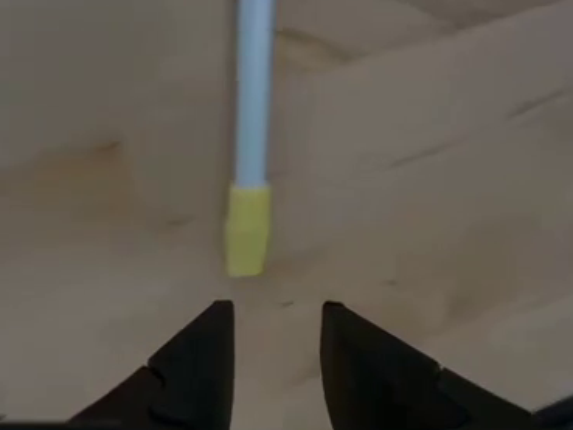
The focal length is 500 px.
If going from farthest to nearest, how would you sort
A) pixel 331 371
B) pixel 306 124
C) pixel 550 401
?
1. pixel 550 401
2. pixel 306 124
3. pixel 331 371

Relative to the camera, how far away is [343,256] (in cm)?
15.3

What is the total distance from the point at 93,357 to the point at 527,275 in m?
0.147

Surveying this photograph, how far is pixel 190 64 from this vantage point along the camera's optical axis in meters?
0.119

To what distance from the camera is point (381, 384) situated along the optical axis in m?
0.071

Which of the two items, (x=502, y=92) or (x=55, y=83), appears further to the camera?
(x=502, y=92)

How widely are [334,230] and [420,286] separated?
3.9 cm

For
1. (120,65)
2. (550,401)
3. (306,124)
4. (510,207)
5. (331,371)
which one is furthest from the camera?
(550,401)

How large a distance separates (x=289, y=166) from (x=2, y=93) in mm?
72

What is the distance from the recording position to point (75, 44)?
0.109 m

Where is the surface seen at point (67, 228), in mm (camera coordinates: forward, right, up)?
(122, -55, -3)

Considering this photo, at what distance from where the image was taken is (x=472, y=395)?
67mm

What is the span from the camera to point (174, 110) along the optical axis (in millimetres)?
122

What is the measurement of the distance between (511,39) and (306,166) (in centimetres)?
6.7

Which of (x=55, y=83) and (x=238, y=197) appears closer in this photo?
(x=55, y=83)

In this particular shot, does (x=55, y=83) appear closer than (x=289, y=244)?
Yes

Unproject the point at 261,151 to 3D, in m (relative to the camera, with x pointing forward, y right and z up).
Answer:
(0.131, -0.007, 0.016)

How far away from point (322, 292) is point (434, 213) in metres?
0.042

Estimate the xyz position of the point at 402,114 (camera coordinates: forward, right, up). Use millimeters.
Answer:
(144, 32, 28)

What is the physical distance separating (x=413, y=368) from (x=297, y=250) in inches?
2.97

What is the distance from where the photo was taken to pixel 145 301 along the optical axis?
5.35 inches

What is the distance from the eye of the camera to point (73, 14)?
107 millimetres

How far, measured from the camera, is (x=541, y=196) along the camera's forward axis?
6.75 inches
